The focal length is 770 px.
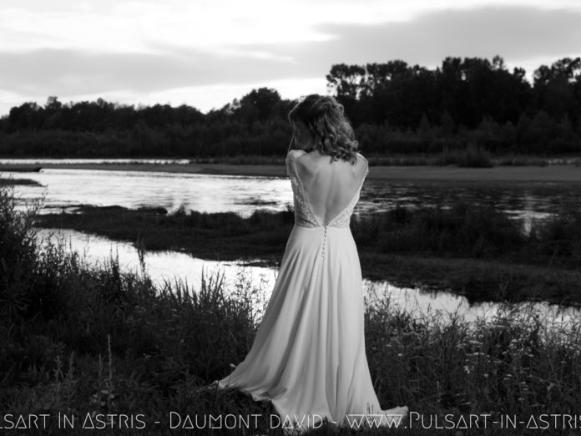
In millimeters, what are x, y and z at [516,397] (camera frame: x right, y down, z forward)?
(1835, 1455, 6246)

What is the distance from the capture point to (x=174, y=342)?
696cm

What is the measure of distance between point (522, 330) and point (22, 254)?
17.7 ft

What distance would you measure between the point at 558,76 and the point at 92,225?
68.3m

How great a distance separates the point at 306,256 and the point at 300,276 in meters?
0.14

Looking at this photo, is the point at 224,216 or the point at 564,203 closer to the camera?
the point at 224,216

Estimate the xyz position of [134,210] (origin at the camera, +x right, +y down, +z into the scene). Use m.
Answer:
(-5.48, -0.28, 26.98)

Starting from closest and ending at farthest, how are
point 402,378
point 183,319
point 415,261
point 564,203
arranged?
point 402,378 < point 183,319 < point 415,261 < point 564,203

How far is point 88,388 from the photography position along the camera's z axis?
19.1 feet

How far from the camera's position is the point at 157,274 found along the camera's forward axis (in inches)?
550

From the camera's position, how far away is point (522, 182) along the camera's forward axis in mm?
40267

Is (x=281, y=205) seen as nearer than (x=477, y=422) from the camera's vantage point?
No

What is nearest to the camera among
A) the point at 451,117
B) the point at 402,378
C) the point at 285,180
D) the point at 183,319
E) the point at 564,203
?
the point at 402,378

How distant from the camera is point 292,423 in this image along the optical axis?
5031mm

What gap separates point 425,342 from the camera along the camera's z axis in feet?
23.4

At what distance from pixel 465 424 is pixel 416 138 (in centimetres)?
6355

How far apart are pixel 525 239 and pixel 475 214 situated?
1.64 meters

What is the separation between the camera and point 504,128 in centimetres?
6375

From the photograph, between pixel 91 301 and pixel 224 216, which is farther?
pixel 224 216

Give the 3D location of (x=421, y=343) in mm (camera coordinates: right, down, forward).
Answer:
(1211, 1157, 7071)

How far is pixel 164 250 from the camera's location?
17.6m

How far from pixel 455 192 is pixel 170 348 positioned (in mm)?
29936

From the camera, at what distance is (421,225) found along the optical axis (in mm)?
17967
